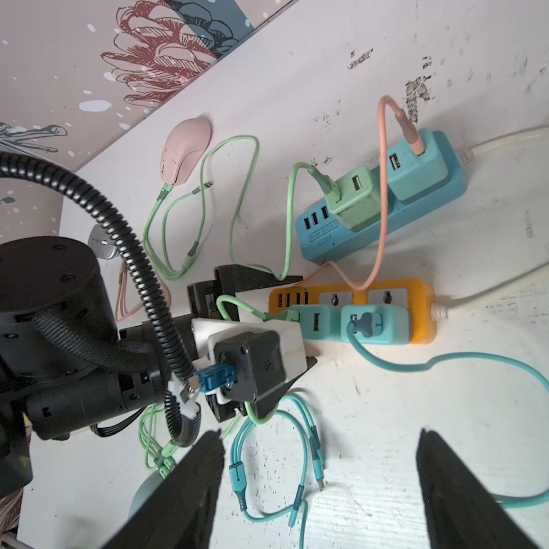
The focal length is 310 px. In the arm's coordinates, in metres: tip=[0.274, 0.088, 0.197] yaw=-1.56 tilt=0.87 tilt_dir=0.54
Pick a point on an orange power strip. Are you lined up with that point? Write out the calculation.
Orange power strip: at (420, 289)
Spot straight below the gripper: (439, 392)
Offset right in the picture ~ 0.001 m
Offset up in the picture ~ 0.072 m
Picture right, in the arm's axes = (cos(yaw), sin(yaw)) = (cos(-1.56), sin(-1.56)) = (0.011, -1.000)
Picture up, in the arm's axes = (-sin(yaw), cos(yaw)) = (1.000, 0.011)
Move = offset right * picture right + offset up * picture up = 0.001 * (0.011, -1.000) + 0.072 * (1.000, 0.011) = (0.072, 0.000) m
New position = tip + move = (0.274, 0.088) + (0.072, 0.000) = (0.346, 0.088) m
Distance to move = sqrt(0.072**2 + 0.000**2) = 0.072 m
Lined up (within 0.02 m)? 0.072 >= 0.02, so no
